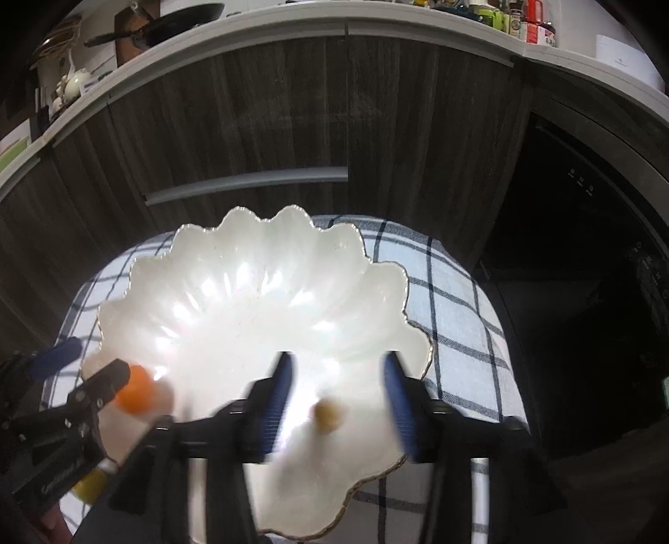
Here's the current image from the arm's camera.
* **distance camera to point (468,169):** 51.9 centimeters.
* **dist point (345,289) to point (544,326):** 47.9 centimeters.
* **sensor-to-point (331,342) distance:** 21.5 centimeters.
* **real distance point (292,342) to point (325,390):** 5.3 centimeters.
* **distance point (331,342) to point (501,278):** 57.7 centimeters.
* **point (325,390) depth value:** 19.1 centimeters.
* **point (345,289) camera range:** 22.0 centimeters.
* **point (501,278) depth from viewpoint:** 58.4 centimeters.
